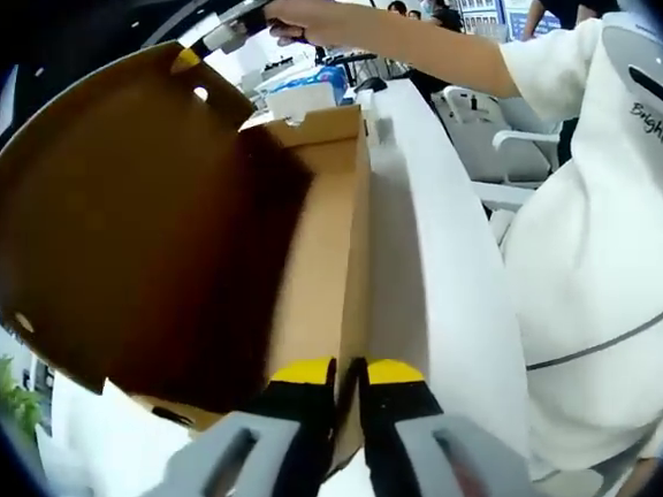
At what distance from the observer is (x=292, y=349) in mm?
170

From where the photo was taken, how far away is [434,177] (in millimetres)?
255

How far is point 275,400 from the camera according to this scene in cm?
7.0

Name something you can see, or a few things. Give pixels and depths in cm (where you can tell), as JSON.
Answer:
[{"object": "long white counter", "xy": [428, 249], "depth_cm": 19.9}, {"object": "lid", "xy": [129, 226]}, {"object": "open cardboard shoe box", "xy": [319, 260], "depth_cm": 21.4}]

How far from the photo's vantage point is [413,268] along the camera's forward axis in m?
0.19

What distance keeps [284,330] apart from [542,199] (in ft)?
0.93

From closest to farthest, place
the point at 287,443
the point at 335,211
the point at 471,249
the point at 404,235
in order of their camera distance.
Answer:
the point at 287,443, the point at 471,249, the point at 404,235, the point at 335,211

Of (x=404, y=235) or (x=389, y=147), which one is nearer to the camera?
(x=404, y=235)

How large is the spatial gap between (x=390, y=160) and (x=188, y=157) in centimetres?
24.4

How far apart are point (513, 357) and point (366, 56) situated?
86.2cm

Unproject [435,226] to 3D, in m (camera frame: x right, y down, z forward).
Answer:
(0.097, -0.021, 0.212)

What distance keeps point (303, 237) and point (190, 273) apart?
111 mm

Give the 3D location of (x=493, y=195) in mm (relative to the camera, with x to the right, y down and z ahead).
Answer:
(266, -90, 330)

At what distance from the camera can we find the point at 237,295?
20.9cm

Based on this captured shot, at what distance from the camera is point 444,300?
0.17 m

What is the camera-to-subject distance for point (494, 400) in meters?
0.11

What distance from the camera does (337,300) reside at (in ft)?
0.61

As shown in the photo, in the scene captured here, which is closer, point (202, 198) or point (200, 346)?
point (200, 346)
